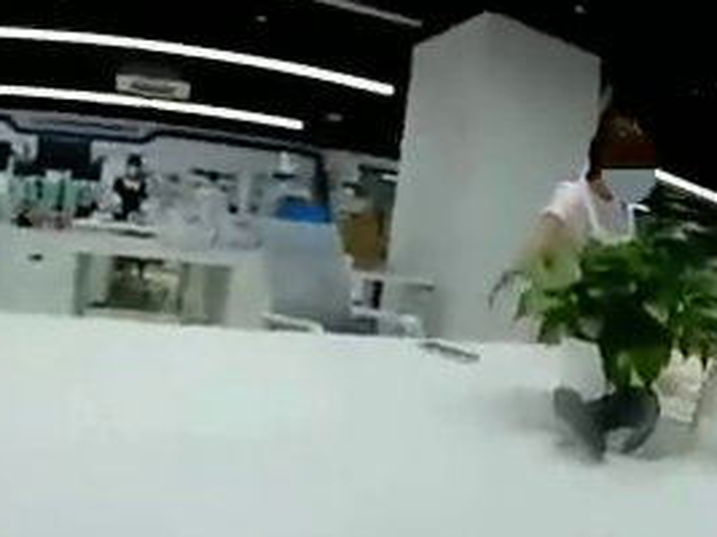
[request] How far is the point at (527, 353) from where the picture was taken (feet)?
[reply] 4.4 ft
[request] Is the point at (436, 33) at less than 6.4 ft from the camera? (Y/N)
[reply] N
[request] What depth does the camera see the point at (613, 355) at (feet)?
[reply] 2.6 ft
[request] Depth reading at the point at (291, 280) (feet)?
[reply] 6.9 ft
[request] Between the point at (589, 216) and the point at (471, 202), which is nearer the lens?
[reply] the point at (589, 216)
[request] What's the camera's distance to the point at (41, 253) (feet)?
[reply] 7.4 ft
